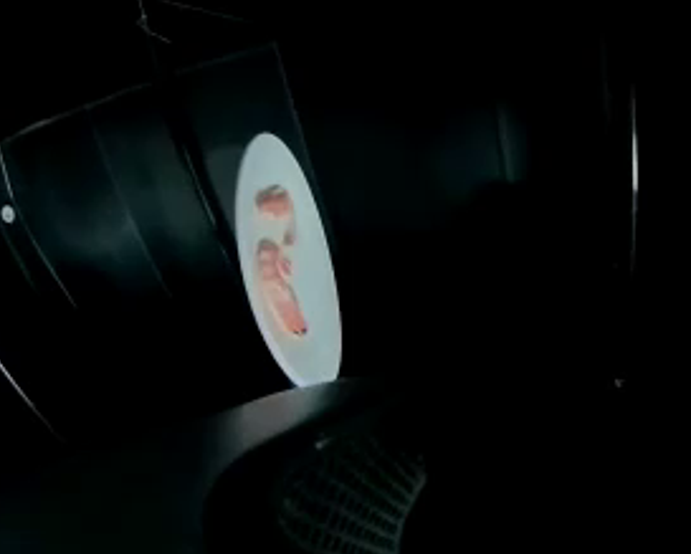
Looking through the camera, point (153, 216) is about 461 millimeters away.
The range from the camera to point (168, 251) is 486 millimeters.
A straight line from point (153, 216) to point (469, 190) would be 377 millimeters long.
Point (469, 190) has a depth from the camera of 400 millimeters.
From the lens, point (127, 173) is about 433 millimeters away.
The segment joining point (127, 173) and point (168, 251) has a length of 107 millimeters.
